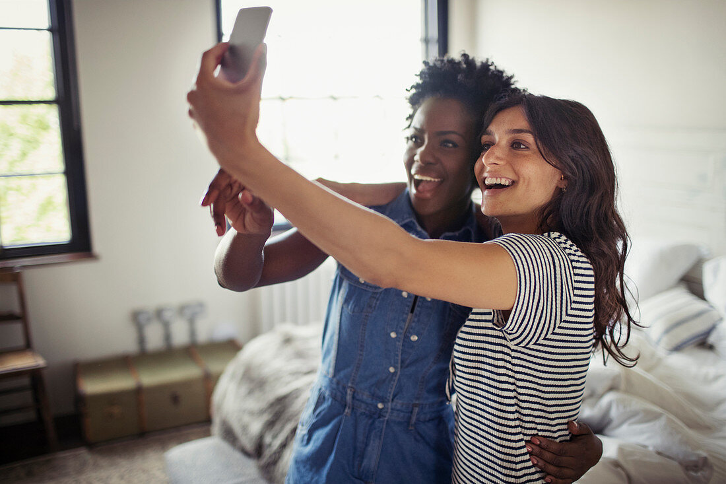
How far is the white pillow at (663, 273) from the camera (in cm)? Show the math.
Edges: (627, 256), (703, 256)
Physical size ≈ 30.8 cm
Apparent size = 703 − 627 = 76 px
Focal length ≈ 550 px
Distance = focal length × physical size / apparent size = 550 × 30.8 / 76 = 222.9 cm
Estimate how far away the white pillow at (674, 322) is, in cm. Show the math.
Edges: (646, 334), (711, 305)
Physical size ≈ 25.4 cm
Apparent size = √((711 − 646)² + (334 − 305)²) = 71 px
Distance = focal length × physical size / apparent size = 550 × 25.4 / 71 = 196.8 cm
